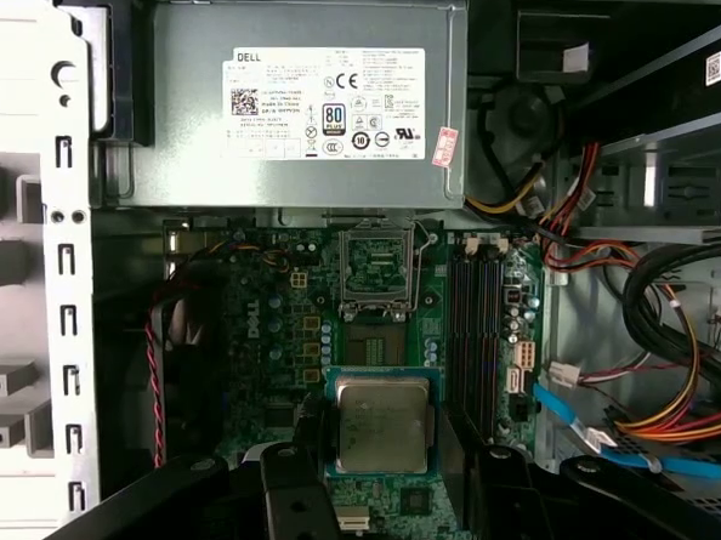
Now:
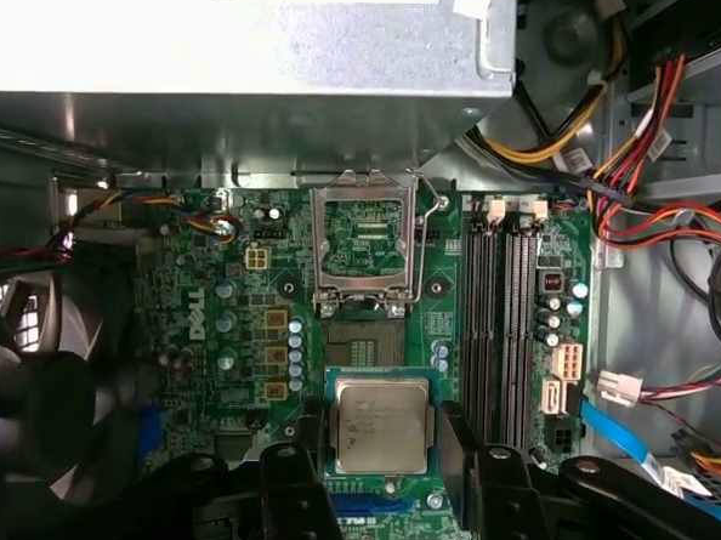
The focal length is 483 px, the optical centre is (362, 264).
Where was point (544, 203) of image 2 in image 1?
[505, 240]
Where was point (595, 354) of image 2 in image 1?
[547, 349]
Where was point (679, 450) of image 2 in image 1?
[607, 421]
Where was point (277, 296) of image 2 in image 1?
[312, 306]
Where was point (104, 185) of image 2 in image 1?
[186, 225]
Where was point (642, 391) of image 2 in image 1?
[579, 376]
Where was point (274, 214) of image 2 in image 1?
[312, 247]
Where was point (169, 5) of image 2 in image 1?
[283, 162]
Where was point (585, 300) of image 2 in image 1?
[538, 309]
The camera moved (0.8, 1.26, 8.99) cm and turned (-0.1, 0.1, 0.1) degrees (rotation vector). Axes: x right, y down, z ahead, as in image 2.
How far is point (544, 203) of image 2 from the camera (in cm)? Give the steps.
Match in image 1: (505, 240)
Lens distortion: small
With the camera's turn undone = (505, 240) rotated by (0.1, -0.1, -0.1) degrees = (504, 239)
Disparity in x = 504 − 544 = -40 px
Pixels from centre = 504 − 362 = 142 px
Depth = (focal length × move right − pixels from centre × move ahead) / disparity = (483 × 0.8 − 142 × 8.99) / (-40) = (386.4 − 1276.58) / (-40) = -890.18 / (-40) = 22.3 cm
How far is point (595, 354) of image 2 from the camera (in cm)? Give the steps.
Match in image 1: (547, 349)
Lens distortion: small
With the camera's turn undone = (547, 349) rotated by (0.1, -0.1, -0.1) degrees = (546, 348)
Disparity in x = 546 − 595 = -49 px
Pixels from centre = 546 − 362 = 184 px
Depth = (focal length × move right − pixels from centre × move ahead) / disparity = (483 × 0.8 − 184 × 8.99) / (-49) = (386.4 − 1654.16) / (-49) = -1267.76 / (-49) = 25.9 cm
